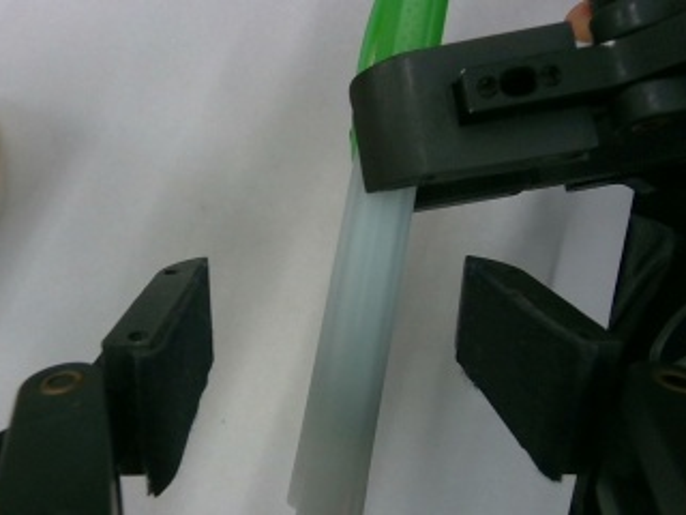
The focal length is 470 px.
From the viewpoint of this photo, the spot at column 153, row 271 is 7.6 inches away.
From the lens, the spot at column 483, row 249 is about 8.4 inches away.
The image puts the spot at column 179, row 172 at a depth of 8.1 inches.
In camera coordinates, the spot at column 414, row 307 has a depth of 8.0 inches.
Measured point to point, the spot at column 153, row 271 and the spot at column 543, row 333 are 6.4 inches apart.
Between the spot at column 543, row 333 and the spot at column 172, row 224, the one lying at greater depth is the spot at column 172, row 224.
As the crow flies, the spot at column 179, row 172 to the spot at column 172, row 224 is 1.0 inches.
